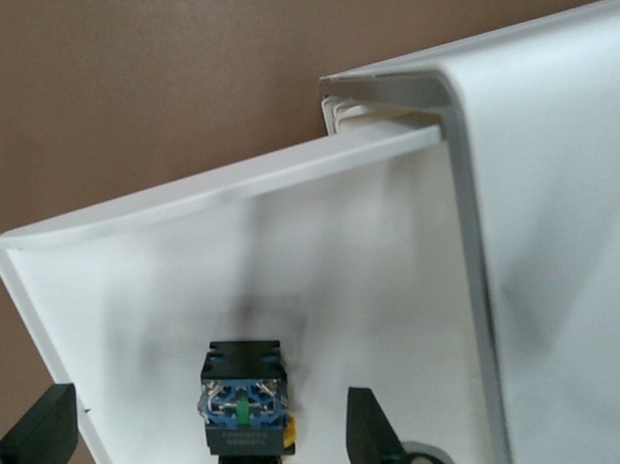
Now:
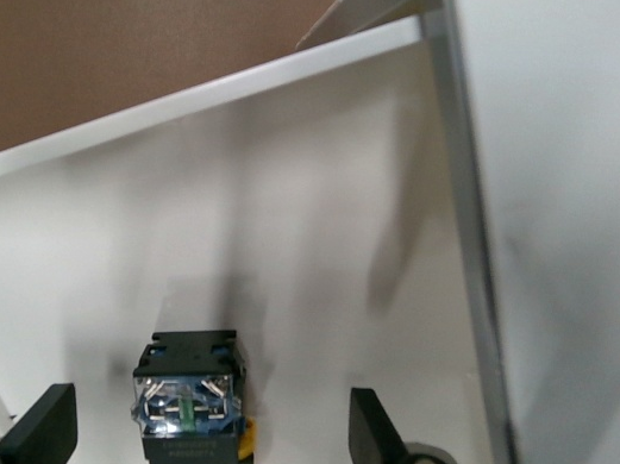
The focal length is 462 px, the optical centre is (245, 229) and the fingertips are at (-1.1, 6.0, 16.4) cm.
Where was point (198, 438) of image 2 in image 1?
[251, 429]
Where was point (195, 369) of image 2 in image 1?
[250, 373]
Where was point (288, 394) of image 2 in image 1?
[321, 394]
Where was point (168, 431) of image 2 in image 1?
[227, 423]
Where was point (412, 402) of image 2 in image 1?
[424, 401]
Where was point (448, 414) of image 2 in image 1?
[455, 412]
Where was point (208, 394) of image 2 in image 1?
[261, 394]
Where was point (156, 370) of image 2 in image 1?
[218, 374]
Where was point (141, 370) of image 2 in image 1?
[205, 374]
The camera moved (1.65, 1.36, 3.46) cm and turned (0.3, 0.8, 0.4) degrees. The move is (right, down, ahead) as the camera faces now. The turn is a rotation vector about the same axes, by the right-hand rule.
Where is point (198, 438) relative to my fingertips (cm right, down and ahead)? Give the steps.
Same point in image 1: (251, 429)
Lens distortion: small
Corrected for the turn = (251, 429) rotated by (-0.3, -0.8, -0.4) degrees = (246, 432)
Shift in x = 246 − 198 = 48 px
Pixels from centre = 246 − 245 = 1 px
Depth = (focal length × move right − pixels from centre × move ahead) / shift = (462 × 1.65 − 1 × 3.46) / 48 = (762.3 − 3.46) / 48 = 758.84 / 48 = 15.8 cm
Right of the camera = (x − centre x) × depth / focal length = (198 − 245) × 15.8 / 462 = -1.6 cm
Down from the camera = (y − centre y) × depth / focal length = (438 − 229) × 15.8 / 462 = 7.1 cm
From the fingertips = (right, down, depth) − fingertips = (-1.6, 7.1, 15.8) − (-1.1, 6.0, 16.4) = (-0.5, 1.1, -0.6) cm
If I closed now, would that point be between the fingertips? maybe
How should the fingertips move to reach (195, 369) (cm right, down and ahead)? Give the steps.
Same point in image 1: (250, 373)
Lens distortion: small
Corrected for the turn = (250, 373) rotated by (-0.3, -0.8, -0.4) degrees = (245, 376)
Shift in x = 245 − 195 = 50 px
Pixels from centre = 245 − 245 = 0 px
Depth = (focal length × move right − pixels from centre × move ahead) / shift = (462 × 1.65 − 0 × 3.46) / 50 = (762.3 − 0) / 50 = 762.3 / 50 = 15.2 cm
Right of the camera = (x − centre x) × depth / focal length = (195 − 245) × 15.2 / 462 = -1.6 cm
Down from the camera = (y − centre y) × depth / focal length = (369 − 229) × 15.2 / 462 = 4.6 cm
From the fingertips = (right, down, depth) − fingertips = (-1.6, 4.6, 15.2) − (-1.1, 6.0, 16.4) = (-0.5, -1.4, -1.2) cm
If I closed now, would that point be between the fingertips? maybe
